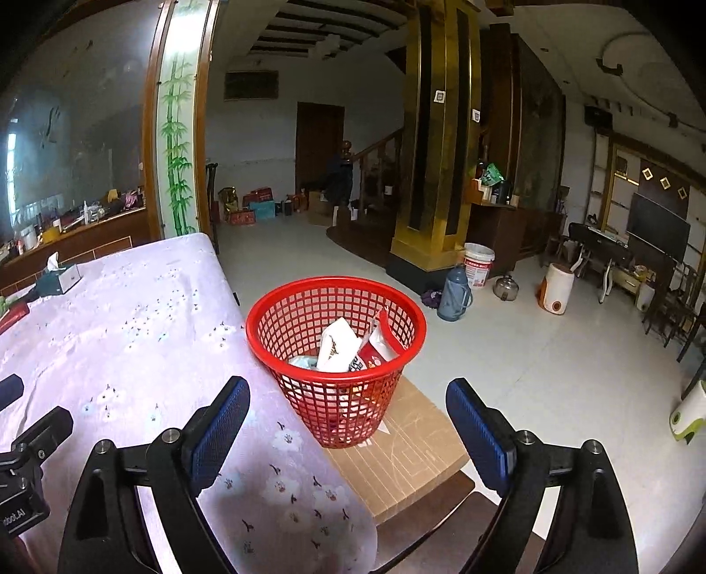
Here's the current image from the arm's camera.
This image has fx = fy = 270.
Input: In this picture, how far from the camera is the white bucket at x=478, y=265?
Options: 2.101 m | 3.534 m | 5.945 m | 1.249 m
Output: 2.101 m
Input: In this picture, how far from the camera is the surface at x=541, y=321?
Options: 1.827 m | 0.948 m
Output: 1.827 m
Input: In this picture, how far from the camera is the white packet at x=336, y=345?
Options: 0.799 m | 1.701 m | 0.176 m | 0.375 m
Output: 0.375 m
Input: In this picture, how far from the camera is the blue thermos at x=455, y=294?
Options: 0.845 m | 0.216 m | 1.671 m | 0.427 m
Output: 1.671 m
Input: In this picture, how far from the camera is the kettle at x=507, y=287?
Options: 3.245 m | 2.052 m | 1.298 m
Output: 2.052 m
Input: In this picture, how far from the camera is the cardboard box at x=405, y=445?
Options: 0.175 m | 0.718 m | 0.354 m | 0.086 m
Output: 0.354 m
